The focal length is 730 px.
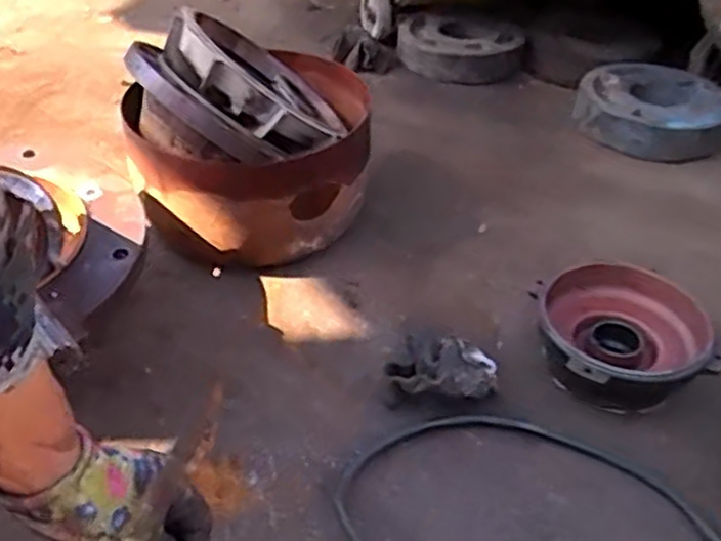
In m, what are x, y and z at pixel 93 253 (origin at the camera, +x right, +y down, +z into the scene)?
(-0.279, -0.018, 0.755)

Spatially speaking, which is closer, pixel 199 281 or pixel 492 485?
pixel 492 485

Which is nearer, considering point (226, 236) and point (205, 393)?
point (205, 393)

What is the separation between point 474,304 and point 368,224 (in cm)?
21.7

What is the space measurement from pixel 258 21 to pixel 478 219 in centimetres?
94.8

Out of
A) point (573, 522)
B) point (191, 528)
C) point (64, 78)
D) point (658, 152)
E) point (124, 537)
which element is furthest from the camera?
point (64, 78)

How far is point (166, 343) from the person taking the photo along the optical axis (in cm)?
84.6

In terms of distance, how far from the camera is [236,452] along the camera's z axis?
721mm

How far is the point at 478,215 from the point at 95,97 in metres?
0.742

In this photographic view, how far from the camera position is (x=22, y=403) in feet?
1.304

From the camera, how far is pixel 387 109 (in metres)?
1.330

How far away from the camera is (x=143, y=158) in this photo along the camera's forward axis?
869 mm

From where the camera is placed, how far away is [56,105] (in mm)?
1304

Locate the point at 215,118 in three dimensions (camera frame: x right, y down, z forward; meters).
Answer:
(-0.162, -0.170, 0.812)

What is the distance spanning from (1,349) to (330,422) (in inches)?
17.55

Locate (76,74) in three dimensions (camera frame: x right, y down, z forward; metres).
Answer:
(-0.544, -0.376, 1.379)

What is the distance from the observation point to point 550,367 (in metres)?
0.811

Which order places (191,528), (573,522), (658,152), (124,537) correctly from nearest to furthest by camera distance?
(124,537) → (191,528) → (573,522) → (658,152)

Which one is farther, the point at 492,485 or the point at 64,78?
the point at 64,78

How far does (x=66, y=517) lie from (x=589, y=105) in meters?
1.060

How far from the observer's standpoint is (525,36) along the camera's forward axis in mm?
1369

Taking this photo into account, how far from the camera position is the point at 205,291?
3.010 feet

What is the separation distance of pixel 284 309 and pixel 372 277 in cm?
13.7
